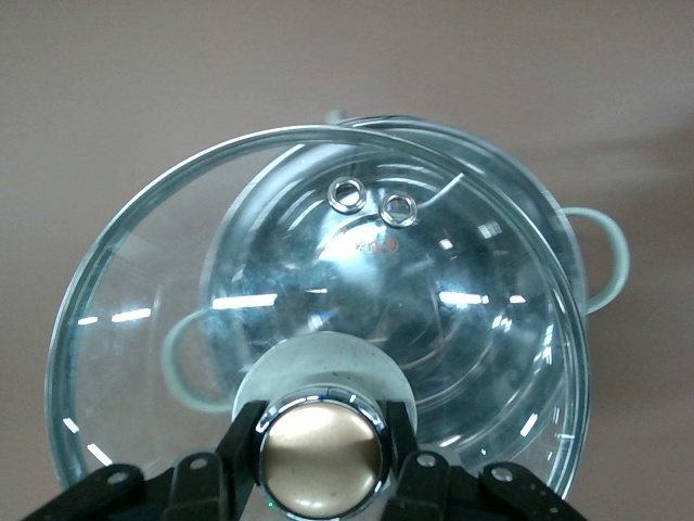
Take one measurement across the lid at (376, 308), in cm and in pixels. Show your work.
Actual size ≈ 22.3 cm
Endpoints: (63, 303), (578, 312)
Size in the image = √((578 − 63)² + (312 − 303)²) = 515 px
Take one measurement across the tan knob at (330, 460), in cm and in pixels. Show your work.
Actual size ≈ 3.7 cm
Endpoints: (261, 460), (380, 460)
Size in the image = 380 − 261 = 119 px
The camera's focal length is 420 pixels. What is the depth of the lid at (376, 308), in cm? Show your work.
Distance = focal length × actual size / size in the image = 420 × 22.3 / 515 = 18.2 cm
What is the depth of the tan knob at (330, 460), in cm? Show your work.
Distance = focal length × actual size / size in the image = 420 × 3.7 / 119 = 13.1 cm
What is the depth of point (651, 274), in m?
0.381
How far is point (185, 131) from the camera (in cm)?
38.4
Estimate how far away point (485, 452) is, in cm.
20.1
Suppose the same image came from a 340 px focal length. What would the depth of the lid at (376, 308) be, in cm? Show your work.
Distance = focal length × actual size / size in the image = 340 × 22.3 / 515 = 14.7 cm
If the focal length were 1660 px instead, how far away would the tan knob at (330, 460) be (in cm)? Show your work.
Distance = focal length × actual size / size in the image = 1660 × 3.7 / 119 = 51.6 cm
